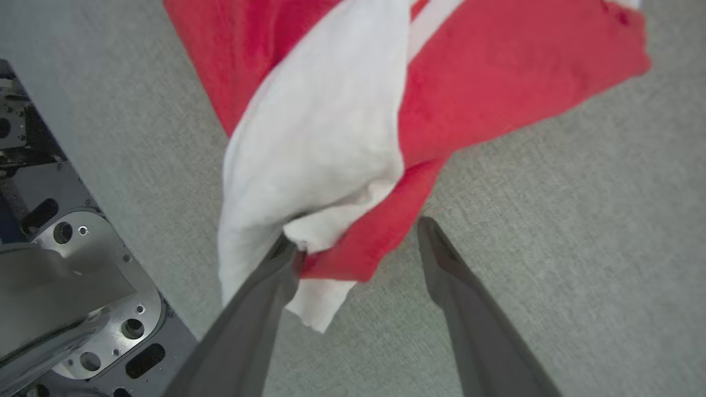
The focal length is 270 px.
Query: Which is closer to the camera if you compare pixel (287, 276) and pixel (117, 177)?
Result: pixel (287, 276)
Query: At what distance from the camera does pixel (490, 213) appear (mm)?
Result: ~109 mm
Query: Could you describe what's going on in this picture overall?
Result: Two dark gripper fingers point at a crumpled piece of red and white fabric lying on a plain grey surface. At the left edge, beyond the surface, there is a silvery metal part with round holes, mounted on a plate with slots.
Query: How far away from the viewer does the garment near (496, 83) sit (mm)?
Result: ~96 mm
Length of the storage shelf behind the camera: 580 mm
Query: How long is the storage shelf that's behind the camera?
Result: 580 mm
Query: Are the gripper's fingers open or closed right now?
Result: They are open.
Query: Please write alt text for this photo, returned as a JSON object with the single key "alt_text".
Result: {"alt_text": "Dark gripper fingers reaching toward crumpled red and white fabric on a grey surface, with a metal base at the left edge."}
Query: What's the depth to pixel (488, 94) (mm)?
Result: ~96 mm
